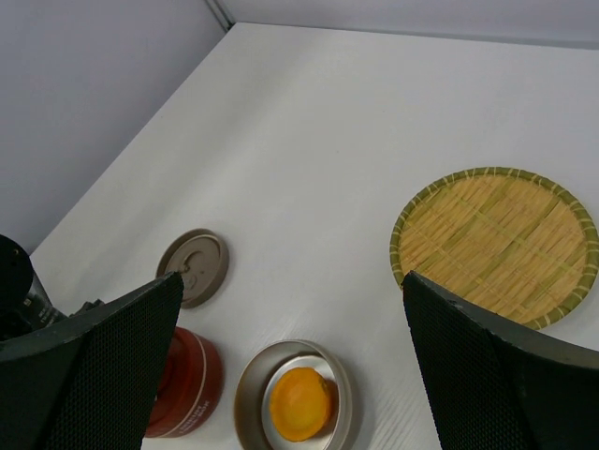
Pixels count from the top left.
Q1. The metal bowl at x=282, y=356, relative to the gripper: left side or right side?
[A] left [B] right
A1. A

Q2. right shift needed to reach the woven plate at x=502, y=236?
[A] No [B] Yes
A2. B

Q3. If the hand keeps moving straight where it points, how far until the fingertips are level with the metal bowl?
[A] 29 mm [B] 14 mm [C] 61 mm
A3. C

Q4. What forward distance along the tool axis separates the fingertips from the woven plate?
[A] 77 mm [B] 141 mm [C] 42 mm [D] 258 mm
A4. B

